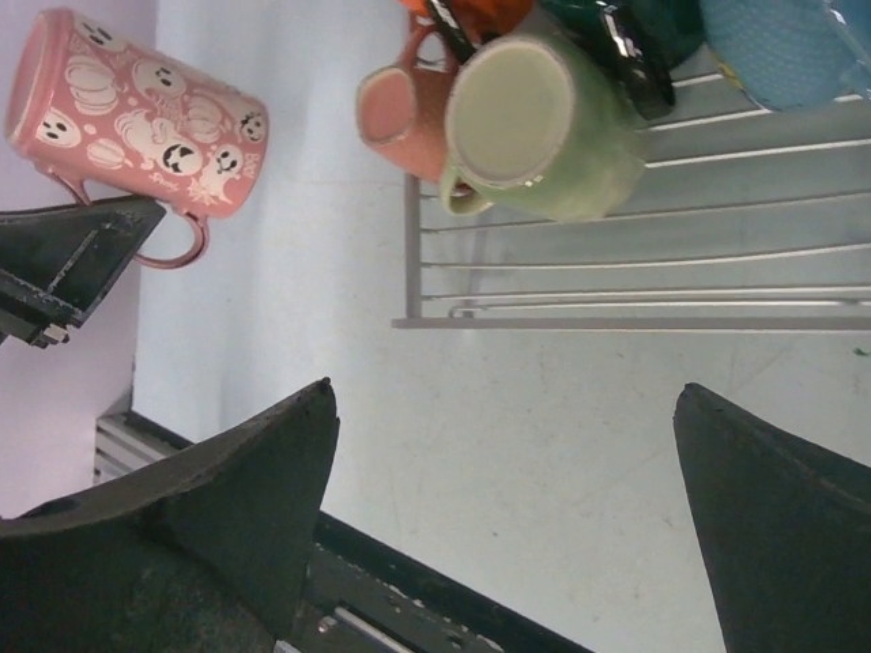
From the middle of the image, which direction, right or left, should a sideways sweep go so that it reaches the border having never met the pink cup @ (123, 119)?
right
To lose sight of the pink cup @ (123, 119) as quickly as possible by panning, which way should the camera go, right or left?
right
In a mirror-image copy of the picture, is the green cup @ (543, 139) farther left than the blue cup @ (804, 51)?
no
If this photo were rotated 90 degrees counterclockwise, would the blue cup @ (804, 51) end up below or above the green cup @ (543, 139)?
above
